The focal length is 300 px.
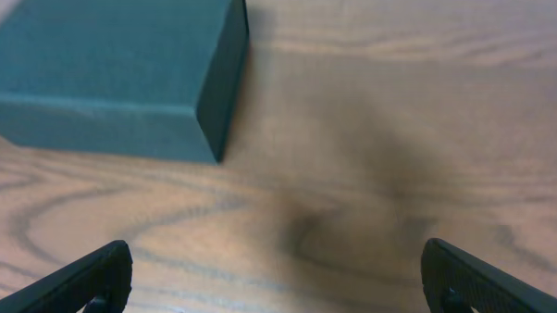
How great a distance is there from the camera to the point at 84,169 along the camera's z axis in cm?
28.1

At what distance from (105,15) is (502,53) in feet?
1.351

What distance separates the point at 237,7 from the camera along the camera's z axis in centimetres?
28.5

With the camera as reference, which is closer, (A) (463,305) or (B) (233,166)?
(A) (463,305)

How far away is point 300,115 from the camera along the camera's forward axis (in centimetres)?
30.6

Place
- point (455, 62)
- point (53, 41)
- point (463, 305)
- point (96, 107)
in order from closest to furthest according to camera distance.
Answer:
point (463, 305), point (96, 107), point (53, 41), point (455, 62)

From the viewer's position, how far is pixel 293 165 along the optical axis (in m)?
0.279

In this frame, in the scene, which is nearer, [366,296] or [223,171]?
[366,296]

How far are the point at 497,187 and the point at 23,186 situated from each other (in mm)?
431

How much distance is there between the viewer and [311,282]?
232 mm

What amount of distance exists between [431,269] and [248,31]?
0.323 meters

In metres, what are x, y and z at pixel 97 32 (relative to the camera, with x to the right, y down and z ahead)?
(-0.150, -0.103, 0.243)

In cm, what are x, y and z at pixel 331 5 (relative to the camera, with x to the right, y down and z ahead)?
(6.8, -19.5, 38.5)

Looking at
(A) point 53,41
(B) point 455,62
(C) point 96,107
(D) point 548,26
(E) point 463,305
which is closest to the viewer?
(E) point 463,305

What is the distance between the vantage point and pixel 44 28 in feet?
0.814

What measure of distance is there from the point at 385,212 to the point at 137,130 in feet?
0.701

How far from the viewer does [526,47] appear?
0.342 metres

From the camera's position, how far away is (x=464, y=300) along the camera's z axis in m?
0.075

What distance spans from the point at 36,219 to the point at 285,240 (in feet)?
0.723

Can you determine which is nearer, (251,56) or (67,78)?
(67,78)

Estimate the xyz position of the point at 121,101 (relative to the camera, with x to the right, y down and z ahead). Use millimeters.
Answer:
(-111, -39, 208)

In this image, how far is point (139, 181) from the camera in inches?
10.78

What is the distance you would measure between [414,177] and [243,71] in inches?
8.15
